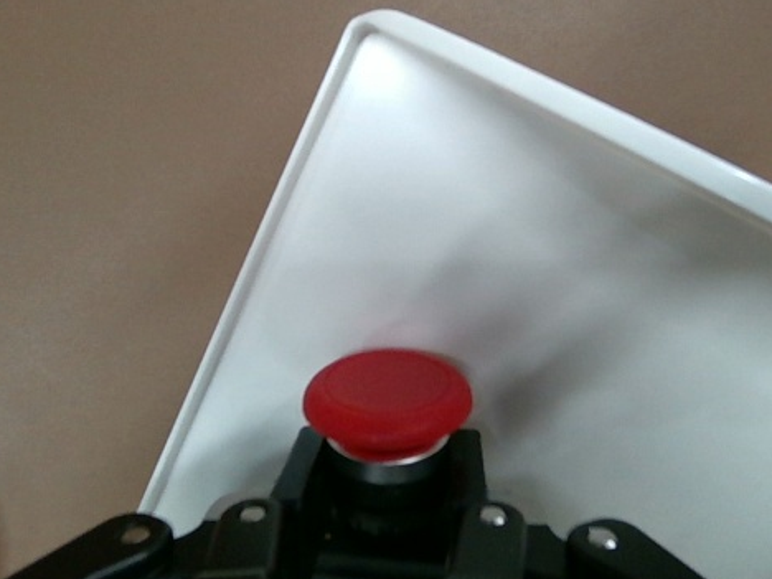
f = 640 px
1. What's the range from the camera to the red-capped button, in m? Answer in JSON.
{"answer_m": 0.142}
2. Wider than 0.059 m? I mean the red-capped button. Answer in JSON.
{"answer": false}
